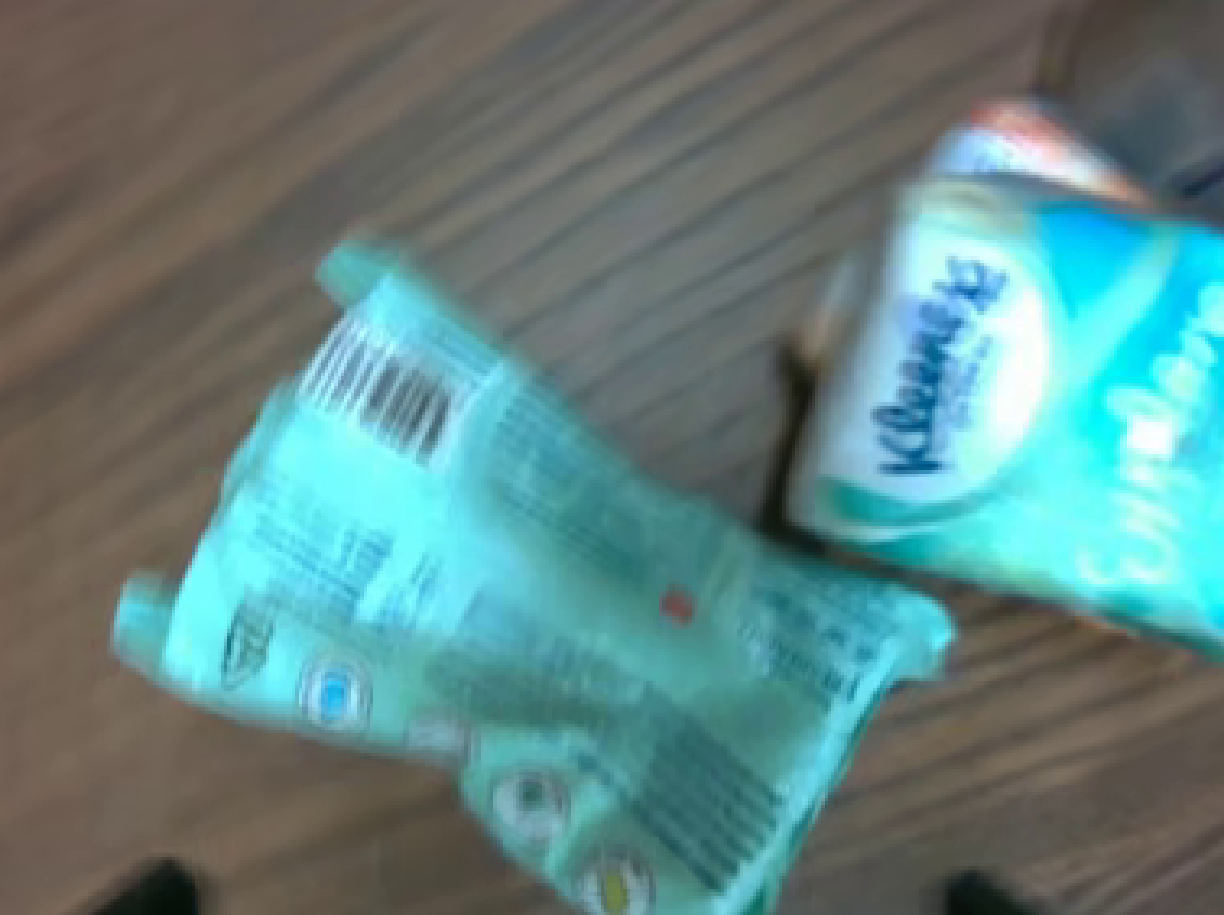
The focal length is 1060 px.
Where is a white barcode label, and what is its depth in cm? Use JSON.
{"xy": [381, 390], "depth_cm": 17.4}
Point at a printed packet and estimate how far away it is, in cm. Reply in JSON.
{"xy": [465, 605], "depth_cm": 17.1}
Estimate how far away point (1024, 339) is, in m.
0.14
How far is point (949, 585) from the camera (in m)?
0.19
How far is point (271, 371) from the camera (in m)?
0.19
